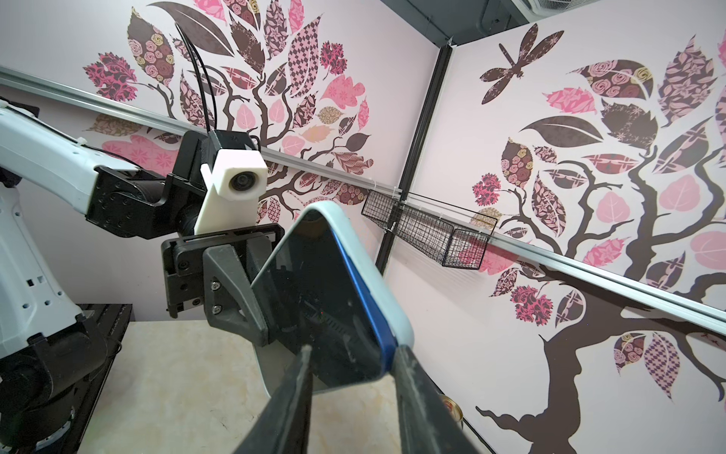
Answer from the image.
For the phone near (314, 294), what's the left/right correction for the gripper (m)? Number only. Count right as positive.
Answer: -0.016
Along the approach direction, how far is the phone near (314, 294) past the fingertips (m)? Number only.
Answer: 0.029
Gripper-frame vertical error to the phone near (314, 294) (m)? Number only. Count up as positive.
Answer: 0.004
